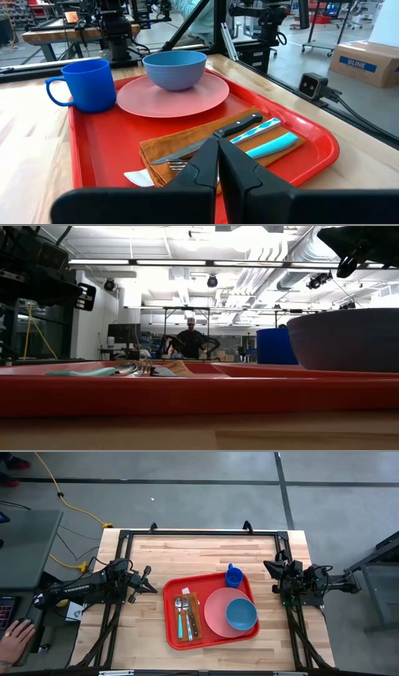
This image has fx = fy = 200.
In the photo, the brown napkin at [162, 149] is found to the left of the gripper.
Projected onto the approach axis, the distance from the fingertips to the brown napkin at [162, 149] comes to sixteen centimetres.
